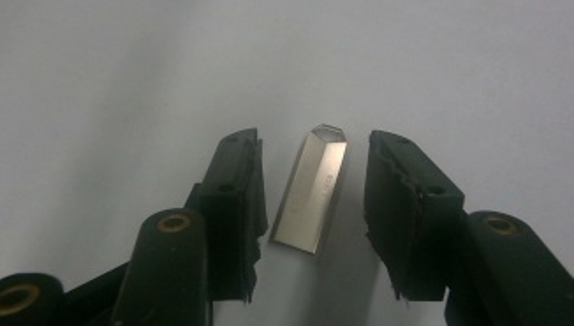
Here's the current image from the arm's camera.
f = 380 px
What depth would a depth sensor at the camera report for the point at (333, 238)? Give it in m. Roughly is fine.
=> 0.11 m
Is the point at (69, 127) nearer to the camera than the point at (425, 244), or the other way round?
=> the point at (425, 244)
In the actual world, the point at (375, 6) is how far from the point at (425, 244)? Give it in m. Roughly is fine.
=> 0.10 m
